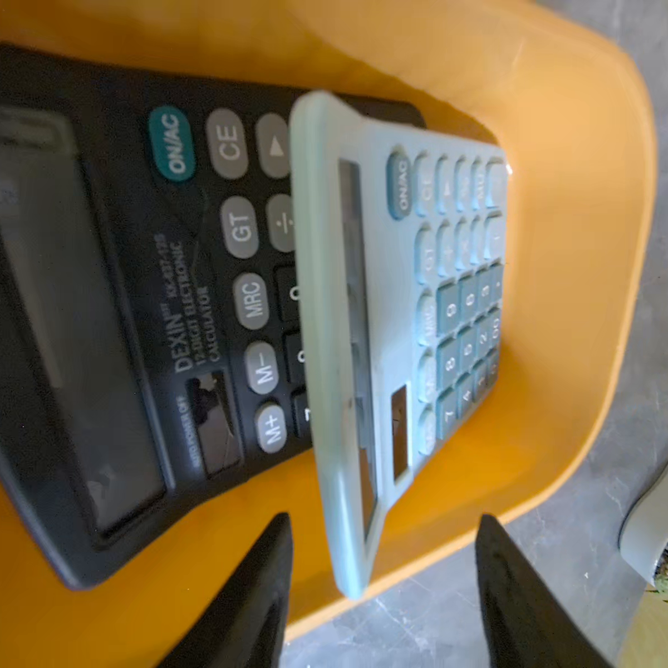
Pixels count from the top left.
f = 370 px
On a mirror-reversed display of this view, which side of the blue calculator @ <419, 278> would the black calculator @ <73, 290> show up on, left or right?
Right
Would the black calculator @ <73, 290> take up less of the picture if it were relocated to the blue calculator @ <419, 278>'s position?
Yes
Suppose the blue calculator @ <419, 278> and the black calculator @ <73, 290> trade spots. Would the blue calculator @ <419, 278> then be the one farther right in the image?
No
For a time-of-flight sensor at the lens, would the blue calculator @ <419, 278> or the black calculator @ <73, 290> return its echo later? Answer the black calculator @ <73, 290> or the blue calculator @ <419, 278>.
The blue calculator
